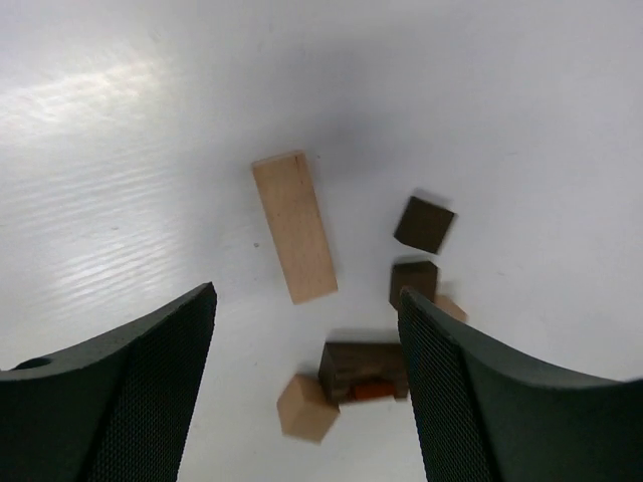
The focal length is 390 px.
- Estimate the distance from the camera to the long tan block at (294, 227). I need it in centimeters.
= 22.8
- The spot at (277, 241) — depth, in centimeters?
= 22.9
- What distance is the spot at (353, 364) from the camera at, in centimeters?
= 25.6
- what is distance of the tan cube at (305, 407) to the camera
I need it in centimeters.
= 25.8
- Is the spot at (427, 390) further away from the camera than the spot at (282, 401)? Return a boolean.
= False
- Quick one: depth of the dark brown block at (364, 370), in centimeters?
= 25.7
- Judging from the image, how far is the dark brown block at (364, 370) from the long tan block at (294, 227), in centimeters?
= 10.6
